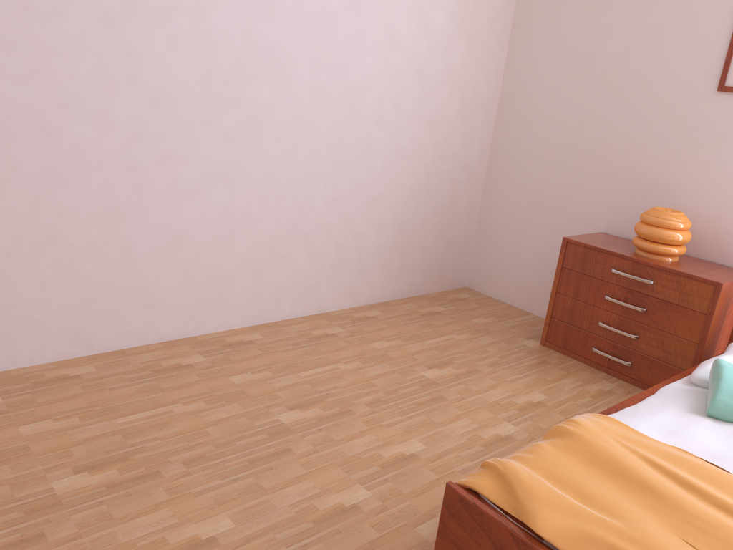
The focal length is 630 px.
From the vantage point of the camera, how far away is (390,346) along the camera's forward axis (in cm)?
325

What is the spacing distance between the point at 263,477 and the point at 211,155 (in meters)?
1.48

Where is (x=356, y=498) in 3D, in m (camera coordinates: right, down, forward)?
(-0.03, 0.72, 2.04)

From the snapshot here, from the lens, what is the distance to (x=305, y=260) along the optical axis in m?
3.40

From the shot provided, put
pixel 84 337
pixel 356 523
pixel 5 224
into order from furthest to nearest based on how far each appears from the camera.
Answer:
1. pixel 84 337
2. pixel 5 224
3. pixel 356 523

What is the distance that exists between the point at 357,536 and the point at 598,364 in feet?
6.25

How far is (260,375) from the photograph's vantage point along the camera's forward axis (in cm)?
278

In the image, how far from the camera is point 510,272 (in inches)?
163

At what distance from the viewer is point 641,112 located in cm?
340

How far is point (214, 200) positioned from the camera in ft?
9.64

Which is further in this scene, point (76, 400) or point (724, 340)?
point (724, 340)

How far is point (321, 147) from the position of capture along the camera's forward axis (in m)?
3.25

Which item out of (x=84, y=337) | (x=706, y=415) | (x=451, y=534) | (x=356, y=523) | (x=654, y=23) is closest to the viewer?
(x=451, y=534)

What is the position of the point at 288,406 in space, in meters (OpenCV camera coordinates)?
(-0.31, 0.53, 2.55)

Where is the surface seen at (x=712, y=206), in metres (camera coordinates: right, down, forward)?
(1.73, -0.34, 3.18)

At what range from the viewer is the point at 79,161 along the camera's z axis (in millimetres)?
2498

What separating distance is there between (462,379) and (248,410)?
104 centimetres

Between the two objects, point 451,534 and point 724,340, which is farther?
point 724,340

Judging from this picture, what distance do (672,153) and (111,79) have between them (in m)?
2.72

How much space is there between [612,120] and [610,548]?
2664mm

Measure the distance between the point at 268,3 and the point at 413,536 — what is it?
2268 mm

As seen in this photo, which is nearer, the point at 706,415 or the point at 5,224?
the point at 706,415

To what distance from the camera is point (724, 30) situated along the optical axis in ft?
10.0
